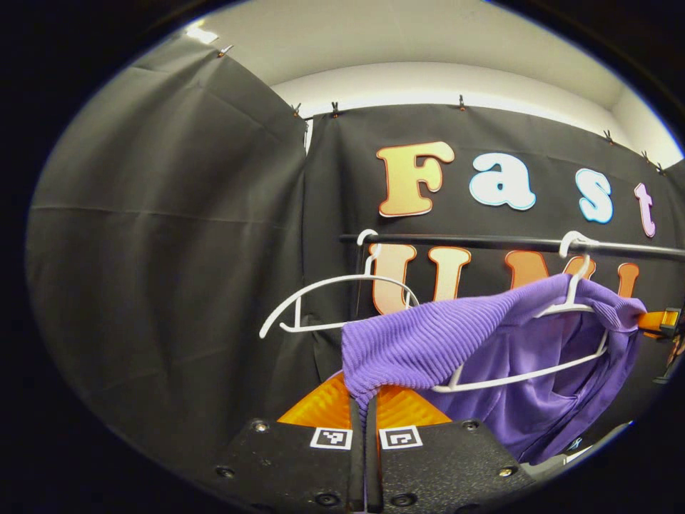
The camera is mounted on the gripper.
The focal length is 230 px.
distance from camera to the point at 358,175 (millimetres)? Looks like 818 mm.
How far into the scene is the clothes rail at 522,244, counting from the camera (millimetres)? Its depth is about 213 mm.
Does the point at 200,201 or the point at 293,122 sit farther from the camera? The point at 293,122, by depth.
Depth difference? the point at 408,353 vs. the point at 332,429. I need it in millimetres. It's 48 mm farther away.
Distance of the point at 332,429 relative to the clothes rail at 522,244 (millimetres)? roughly 284 mm
